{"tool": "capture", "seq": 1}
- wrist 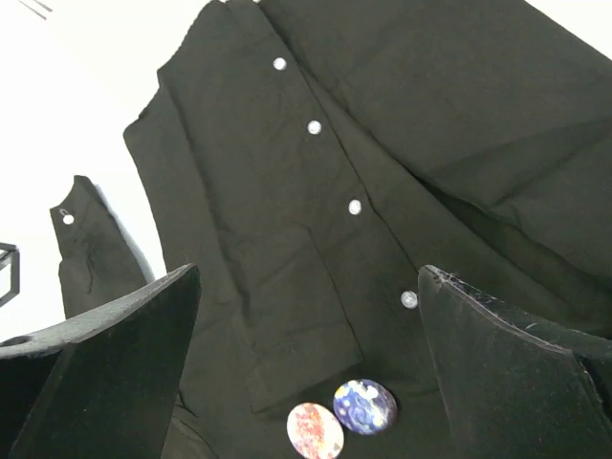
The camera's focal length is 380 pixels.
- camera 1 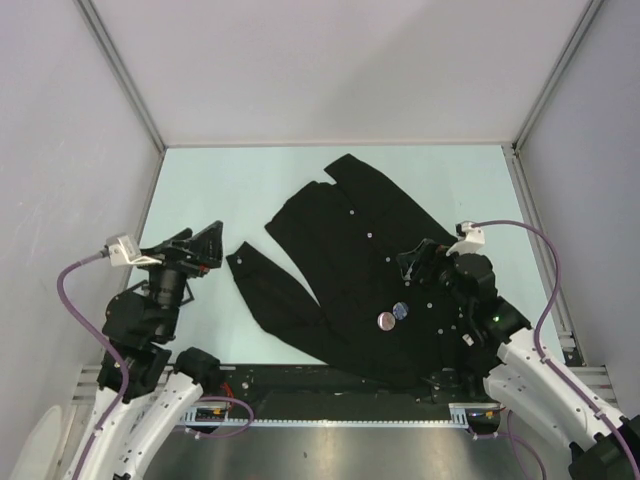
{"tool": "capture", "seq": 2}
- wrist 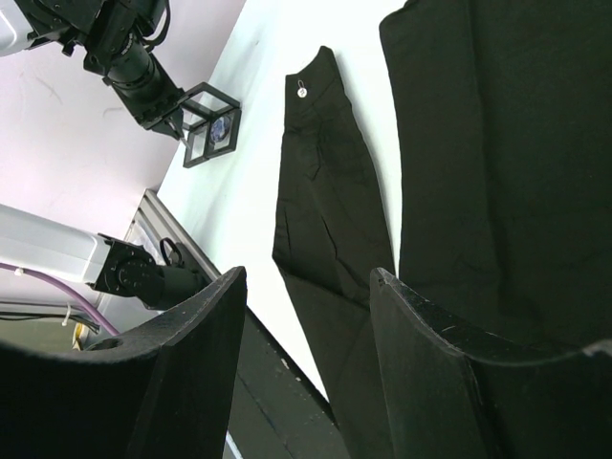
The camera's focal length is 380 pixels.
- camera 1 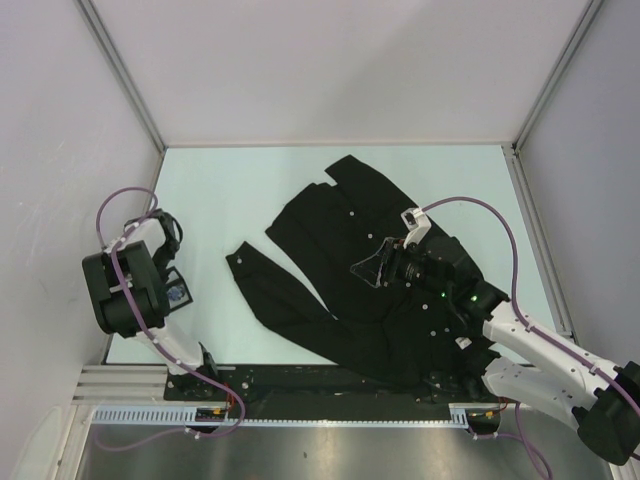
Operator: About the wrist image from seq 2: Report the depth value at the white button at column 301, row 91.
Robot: 0.469m
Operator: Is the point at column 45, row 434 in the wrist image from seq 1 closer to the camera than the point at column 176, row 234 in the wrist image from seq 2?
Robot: yes
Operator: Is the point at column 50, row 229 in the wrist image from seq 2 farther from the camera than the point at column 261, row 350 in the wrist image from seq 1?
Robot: yes
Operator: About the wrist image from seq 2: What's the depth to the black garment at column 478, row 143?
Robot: 0.317m
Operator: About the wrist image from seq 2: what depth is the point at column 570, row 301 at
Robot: 0.245m
